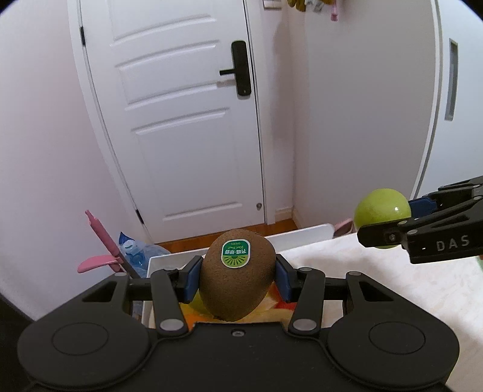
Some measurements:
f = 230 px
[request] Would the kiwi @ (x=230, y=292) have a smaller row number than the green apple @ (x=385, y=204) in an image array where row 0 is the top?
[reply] no
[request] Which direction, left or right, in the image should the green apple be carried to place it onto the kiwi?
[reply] left
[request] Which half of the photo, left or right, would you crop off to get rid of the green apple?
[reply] right
